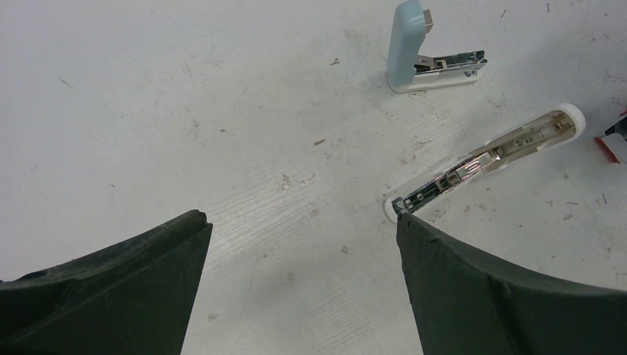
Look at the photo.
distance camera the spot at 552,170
34.8 centimetres
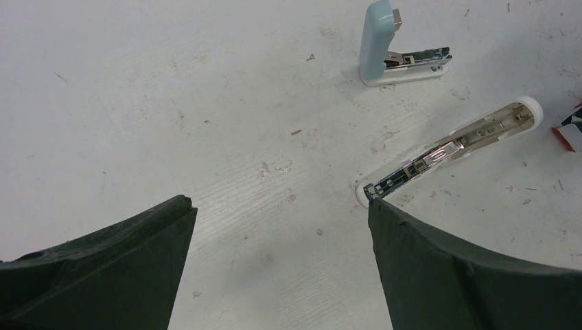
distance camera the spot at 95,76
31.8 centimetres
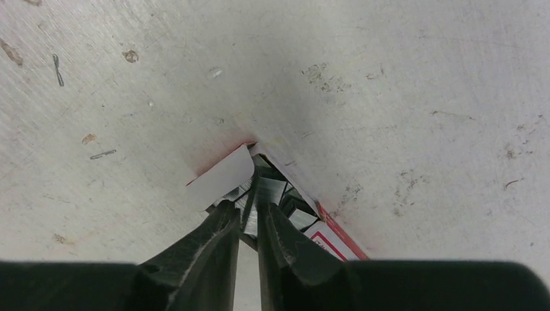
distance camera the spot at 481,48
14.0 centimetres
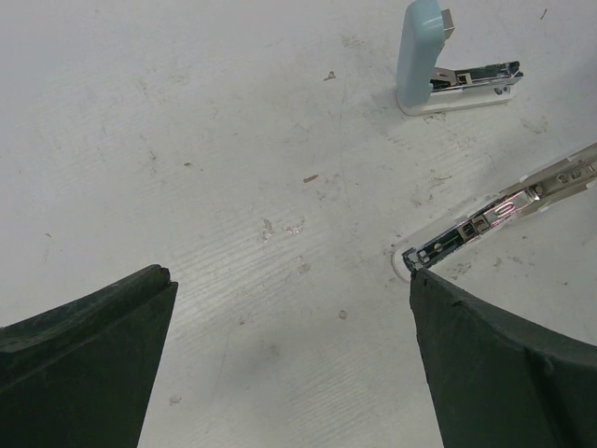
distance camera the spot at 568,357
6.8 centimetres
